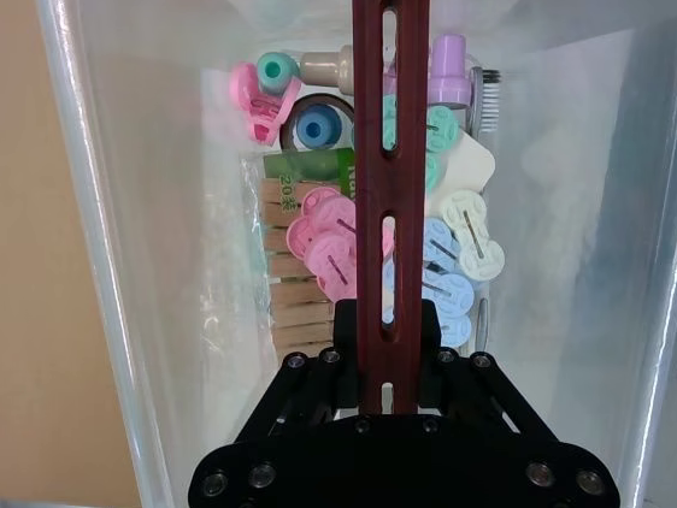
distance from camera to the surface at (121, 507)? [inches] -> 19.2
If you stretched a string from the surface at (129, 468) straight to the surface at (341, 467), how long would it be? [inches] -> 17.9
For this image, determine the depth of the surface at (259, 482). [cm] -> 10.8
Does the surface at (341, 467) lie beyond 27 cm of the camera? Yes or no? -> no
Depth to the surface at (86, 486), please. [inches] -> 19.1
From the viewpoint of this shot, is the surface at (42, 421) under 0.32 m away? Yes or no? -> no
